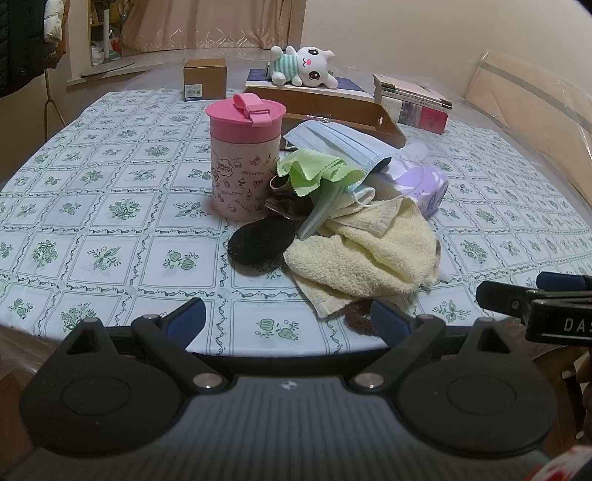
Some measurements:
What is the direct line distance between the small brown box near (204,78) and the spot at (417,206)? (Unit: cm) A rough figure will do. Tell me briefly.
Just about 64 cm.
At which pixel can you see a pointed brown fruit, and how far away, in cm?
There isn't a pointed brown fruit in this view.
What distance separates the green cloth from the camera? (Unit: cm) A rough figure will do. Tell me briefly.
Close to 30 cm.
